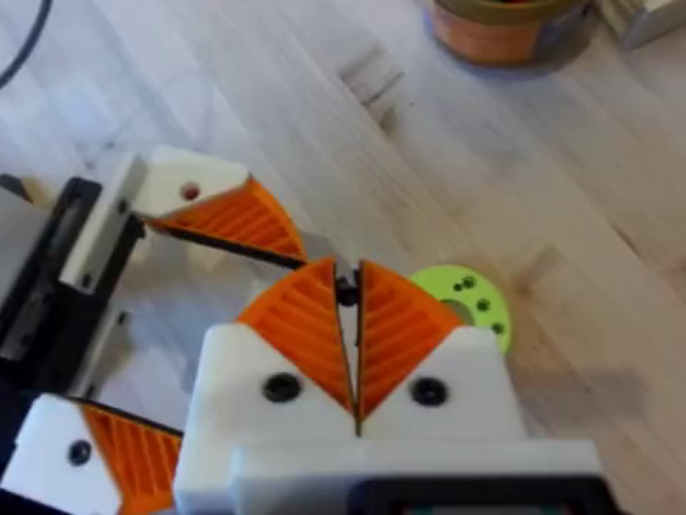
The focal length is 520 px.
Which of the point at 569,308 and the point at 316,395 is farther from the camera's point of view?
the point at 569,308

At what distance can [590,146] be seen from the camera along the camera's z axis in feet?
1.33

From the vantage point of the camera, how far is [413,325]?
0.16 metres

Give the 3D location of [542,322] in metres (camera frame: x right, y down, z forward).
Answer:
(0.147, 0.048, 0.385)

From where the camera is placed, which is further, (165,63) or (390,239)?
(165,63)

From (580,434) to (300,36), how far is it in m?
0.39

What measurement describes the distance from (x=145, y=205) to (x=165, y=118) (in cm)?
24.1

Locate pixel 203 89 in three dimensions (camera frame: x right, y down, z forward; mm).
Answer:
(-123, -149, 462)

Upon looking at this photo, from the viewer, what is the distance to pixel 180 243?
43.9 cm

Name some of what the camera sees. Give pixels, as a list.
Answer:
- small dark screw [345,292]

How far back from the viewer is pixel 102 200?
9.51 inches

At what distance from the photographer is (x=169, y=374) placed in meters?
0.42

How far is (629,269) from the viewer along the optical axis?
1.257 feet

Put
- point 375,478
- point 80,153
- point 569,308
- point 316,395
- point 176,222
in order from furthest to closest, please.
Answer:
point 80,153, point 569,308, point 176,222, point 316,395, point 375,478

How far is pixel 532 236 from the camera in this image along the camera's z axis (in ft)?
1.30

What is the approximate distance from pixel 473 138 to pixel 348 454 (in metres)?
0.35

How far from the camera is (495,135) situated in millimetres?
417

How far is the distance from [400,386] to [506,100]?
0.34 metres
